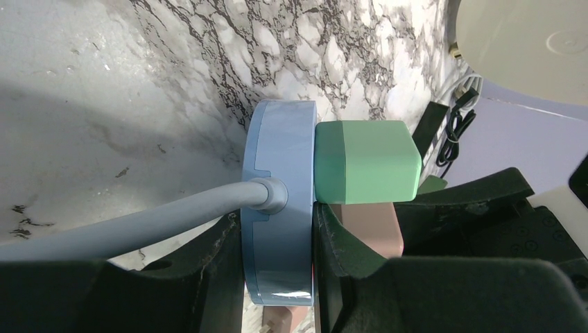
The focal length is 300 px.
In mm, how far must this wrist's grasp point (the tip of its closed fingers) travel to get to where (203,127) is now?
58

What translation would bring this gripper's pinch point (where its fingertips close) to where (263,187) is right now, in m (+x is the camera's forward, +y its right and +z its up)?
(-0.042, -0.004, 0.013)

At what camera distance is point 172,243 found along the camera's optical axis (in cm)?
17.0

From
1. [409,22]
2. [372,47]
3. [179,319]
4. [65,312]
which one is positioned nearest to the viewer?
[65,312]

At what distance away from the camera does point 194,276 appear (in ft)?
0.195

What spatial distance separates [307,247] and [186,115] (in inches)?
3.34

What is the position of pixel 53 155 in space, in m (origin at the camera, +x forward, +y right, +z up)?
(0.107, -0.088, 0.005)

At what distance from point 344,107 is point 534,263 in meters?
0.239

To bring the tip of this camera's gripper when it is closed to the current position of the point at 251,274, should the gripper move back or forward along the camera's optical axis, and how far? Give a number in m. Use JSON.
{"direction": "back", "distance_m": 0.026}

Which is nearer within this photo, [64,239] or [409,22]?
[64,239]

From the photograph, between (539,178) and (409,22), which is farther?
(539,178)

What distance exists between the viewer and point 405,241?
0.717ft

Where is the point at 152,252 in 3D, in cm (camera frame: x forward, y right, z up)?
(16.0, -7.8, -4.4)

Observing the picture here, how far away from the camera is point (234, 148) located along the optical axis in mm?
179

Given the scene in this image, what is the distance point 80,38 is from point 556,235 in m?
0.247

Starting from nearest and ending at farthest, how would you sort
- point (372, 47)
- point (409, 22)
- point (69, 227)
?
point (69, 227) < point (372, 47) < point (409, 22)

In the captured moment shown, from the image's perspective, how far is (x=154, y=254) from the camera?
16.2cm

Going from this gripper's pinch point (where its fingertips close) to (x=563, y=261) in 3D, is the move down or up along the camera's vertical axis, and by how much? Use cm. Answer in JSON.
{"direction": "down", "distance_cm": 2.9}

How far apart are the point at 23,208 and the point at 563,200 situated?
0.274m

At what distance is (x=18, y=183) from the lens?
103 mm

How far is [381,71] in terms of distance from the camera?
0.966 ft

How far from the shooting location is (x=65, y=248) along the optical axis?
0.218ft

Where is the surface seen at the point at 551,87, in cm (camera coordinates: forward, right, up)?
(38.4, 33.0, 10.7)

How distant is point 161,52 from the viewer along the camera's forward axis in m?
0.123

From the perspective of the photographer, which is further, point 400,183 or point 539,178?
point 539,178

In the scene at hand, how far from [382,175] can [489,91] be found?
0.895 metres

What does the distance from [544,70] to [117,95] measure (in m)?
0.461
